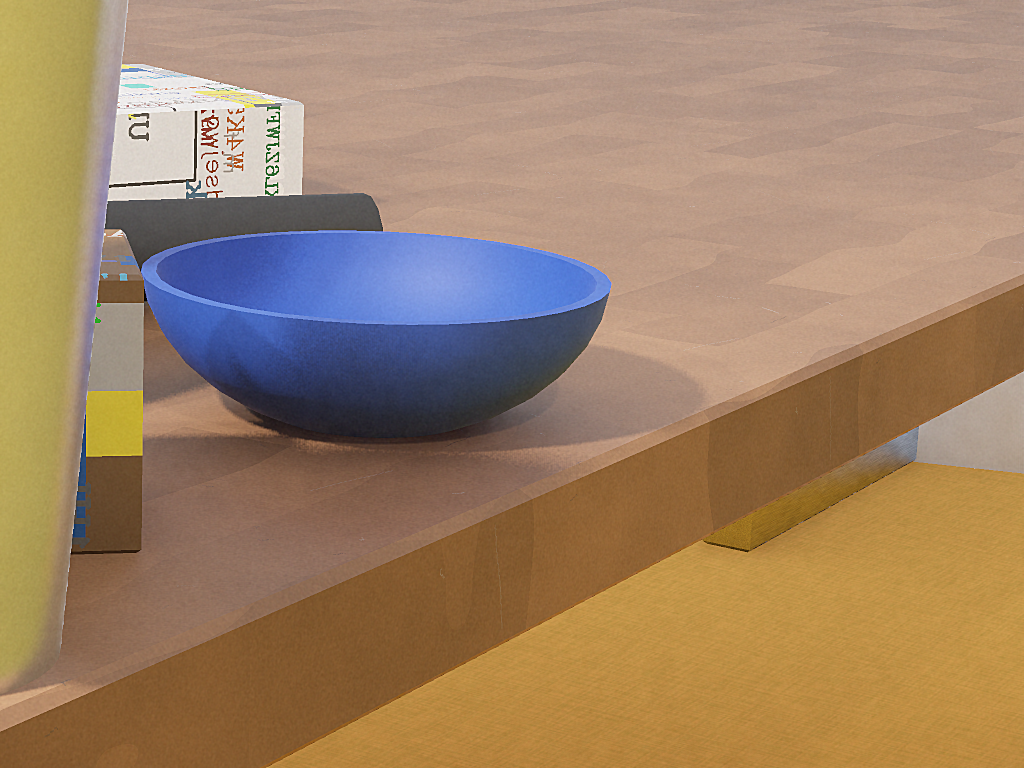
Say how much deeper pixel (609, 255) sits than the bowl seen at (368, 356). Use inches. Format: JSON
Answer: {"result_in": 9.2}
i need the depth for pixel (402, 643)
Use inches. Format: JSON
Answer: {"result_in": 17.4}
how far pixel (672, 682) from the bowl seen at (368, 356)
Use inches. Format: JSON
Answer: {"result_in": 71.4}
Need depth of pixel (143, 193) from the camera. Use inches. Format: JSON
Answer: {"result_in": 27.3}
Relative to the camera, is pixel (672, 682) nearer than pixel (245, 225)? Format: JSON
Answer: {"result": false}
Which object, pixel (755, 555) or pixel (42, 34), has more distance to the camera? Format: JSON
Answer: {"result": "pixel (755, 555)"}
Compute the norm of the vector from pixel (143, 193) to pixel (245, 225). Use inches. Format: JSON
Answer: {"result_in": 3.5}
